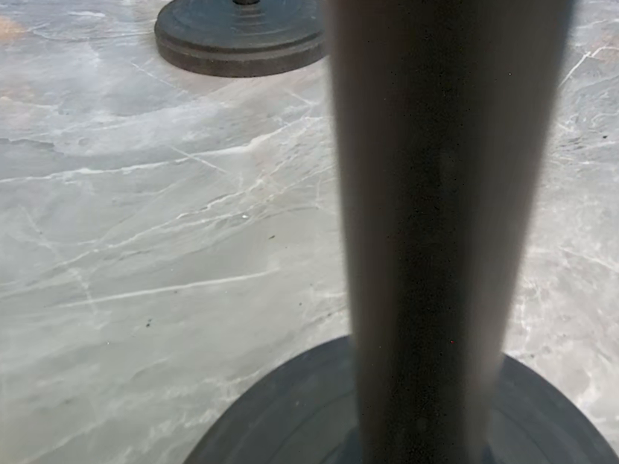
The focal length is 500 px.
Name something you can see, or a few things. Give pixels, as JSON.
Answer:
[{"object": "pole", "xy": [439, 195]}]

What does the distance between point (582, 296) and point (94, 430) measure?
155 millimetres

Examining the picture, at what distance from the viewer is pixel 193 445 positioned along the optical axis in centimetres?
14.9

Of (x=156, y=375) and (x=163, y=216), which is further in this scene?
(x=163, y=216)

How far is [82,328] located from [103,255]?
3.0 cm

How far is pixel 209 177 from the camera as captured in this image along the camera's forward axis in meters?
0.23

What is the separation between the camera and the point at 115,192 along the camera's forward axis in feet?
0.75

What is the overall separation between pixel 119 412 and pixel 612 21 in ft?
1.32

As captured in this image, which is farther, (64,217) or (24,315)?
(64,217)

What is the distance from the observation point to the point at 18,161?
249 mm

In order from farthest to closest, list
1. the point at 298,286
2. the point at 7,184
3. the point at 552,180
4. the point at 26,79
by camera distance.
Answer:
the point at 26,79
the point at 7,184
the point at 552,180
the point at 298,286

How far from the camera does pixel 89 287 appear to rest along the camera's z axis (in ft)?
0.63

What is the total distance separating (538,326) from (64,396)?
0.468 ft

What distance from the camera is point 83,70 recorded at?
0.31 metres

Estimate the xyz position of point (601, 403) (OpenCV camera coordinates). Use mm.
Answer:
(86, 48, 140)

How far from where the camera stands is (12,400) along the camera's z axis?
0.540 ft

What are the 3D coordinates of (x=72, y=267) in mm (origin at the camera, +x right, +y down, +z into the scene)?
(-79, 10, 199)

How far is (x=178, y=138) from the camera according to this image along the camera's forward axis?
0.26 metres
